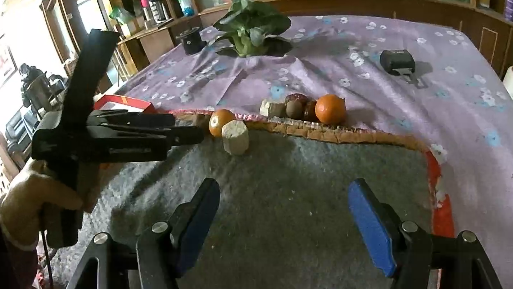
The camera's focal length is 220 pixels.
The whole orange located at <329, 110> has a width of 0.034 m.
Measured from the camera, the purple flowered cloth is 0.221 m away.
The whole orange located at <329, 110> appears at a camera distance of 0.232 m.
